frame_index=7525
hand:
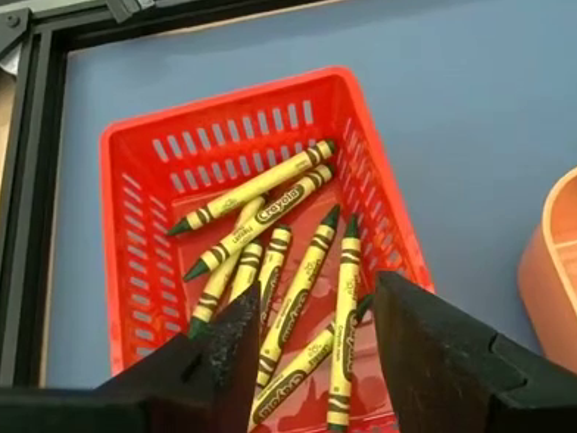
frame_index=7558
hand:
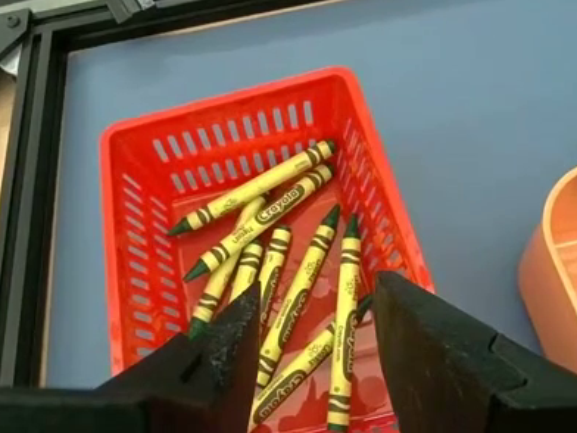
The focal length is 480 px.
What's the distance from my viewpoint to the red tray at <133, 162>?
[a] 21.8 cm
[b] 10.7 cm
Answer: a
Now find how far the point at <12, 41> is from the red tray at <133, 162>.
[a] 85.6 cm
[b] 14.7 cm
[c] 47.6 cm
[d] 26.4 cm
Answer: b
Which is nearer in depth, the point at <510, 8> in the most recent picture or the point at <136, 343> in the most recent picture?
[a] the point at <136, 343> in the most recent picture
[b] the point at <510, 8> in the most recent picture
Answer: a
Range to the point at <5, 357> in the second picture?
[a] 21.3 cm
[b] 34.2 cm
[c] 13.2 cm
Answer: a
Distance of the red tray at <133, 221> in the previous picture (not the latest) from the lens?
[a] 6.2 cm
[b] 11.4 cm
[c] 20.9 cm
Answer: c
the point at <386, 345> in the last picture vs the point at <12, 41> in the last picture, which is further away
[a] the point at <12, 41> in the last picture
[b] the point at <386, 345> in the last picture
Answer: a
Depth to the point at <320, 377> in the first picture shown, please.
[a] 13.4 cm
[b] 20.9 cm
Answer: b
